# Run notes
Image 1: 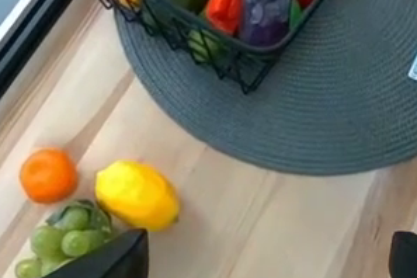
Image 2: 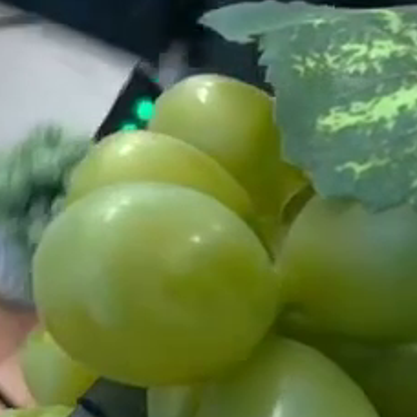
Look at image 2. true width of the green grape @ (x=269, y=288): 29 millimeters
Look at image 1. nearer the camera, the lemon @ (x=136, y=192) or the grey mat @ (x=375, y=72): The lemon
